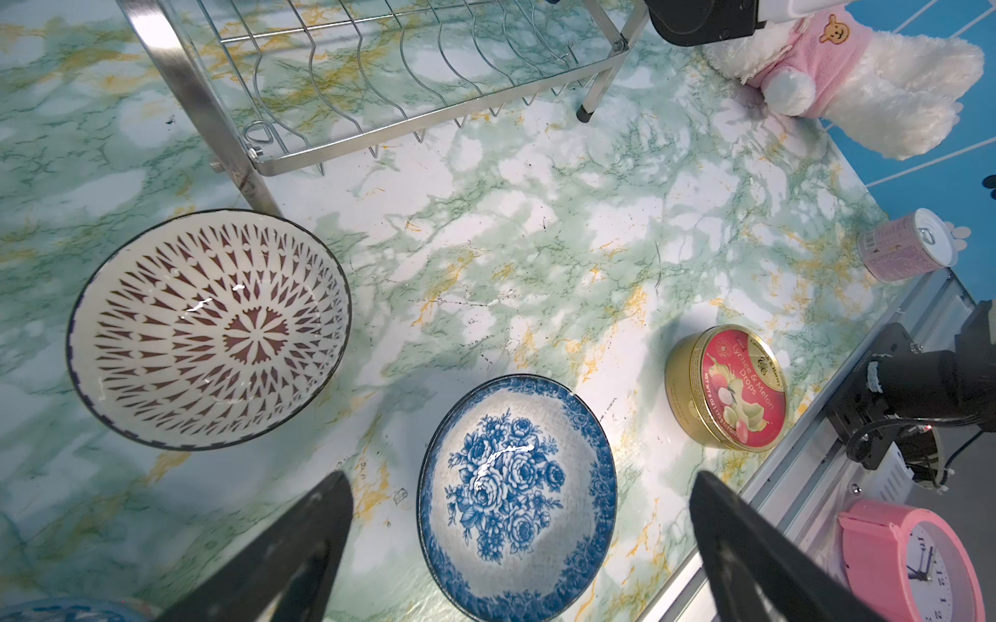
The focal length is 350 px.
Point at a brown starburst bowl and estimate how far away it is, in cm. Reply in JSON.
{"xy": [212, 314], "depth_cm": 20.9}
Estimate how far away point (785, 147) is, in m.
0.504
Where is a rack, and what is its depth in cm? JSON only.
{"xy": [299, 83], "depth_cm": 29.1}
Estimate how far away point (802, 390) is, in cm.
37.1
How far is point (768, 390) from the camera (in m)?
0.301
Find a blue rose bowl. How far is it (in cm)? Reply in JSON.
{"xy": [516, 480], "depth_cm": 24.4}
